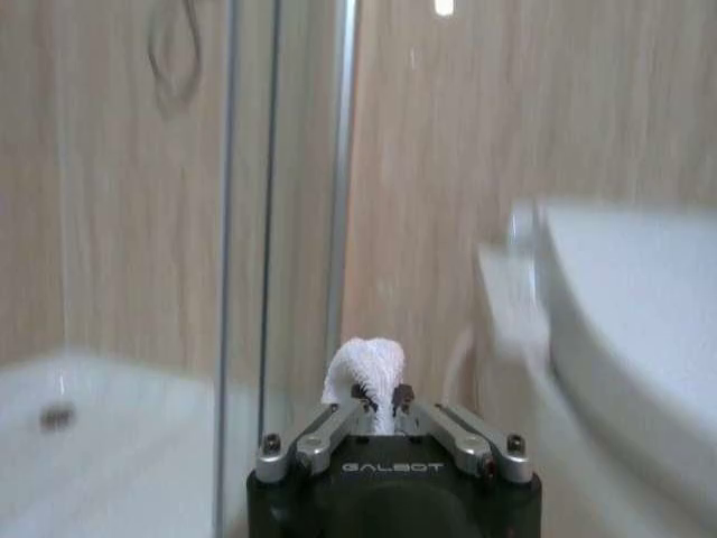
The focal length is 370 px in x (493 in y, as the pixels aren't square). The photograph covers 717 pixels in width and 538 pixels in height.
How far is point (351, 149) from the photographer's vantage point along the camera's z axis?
0.91 meters

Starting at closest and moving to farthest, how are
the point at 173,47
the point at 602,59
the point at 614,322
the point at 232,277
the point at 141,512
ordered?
the point at 614,322, the point at 232,277, the point at 141,512, the point at 602,59, the point at 173,47

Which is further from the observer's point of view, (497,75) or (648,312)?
(497,75)

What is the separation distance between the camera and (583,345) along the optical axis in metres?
0.36

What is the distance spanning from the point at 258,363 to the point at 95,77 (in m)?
0.83

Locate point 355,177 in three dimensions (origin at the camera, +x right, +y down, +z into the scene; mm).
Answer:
(-17, -185, 905)

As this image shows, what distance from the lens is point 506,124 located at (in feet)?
2.75

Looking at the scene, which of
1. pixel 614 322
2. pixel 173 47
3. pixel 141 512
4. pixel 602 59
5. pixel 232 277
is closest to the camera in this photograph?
pixel 614 322

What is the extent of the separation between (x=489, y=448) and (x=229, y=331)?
1.573 feet

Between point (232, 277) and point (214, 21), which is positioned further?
point (214, 21)

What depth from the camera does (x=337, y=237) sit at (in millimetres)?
940

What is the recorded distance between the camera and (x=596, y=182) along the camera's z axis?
81.9 cm

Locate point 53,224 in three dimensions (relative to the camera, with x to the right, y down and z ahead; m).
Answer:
(-0.892, -0.113, 1.042)

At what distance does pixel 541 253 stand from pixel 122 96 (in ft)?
3.45

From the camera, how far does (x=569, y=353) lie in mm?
382

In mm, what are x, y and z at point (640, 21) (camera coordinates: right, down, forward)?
(597, -412, 779)

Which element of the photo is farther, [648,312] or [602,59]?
[602,59]

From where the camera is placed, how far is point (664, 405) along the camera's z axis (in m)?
0.29

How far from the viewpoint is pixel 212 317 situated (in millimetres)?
963

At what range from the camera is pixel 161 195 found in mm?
968

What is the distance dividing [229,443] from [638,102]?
96.9 centimetres

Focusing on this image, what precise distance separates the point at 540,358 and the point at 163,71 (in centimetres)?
100.8

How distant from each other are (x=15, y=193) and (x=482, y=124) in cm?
120.2
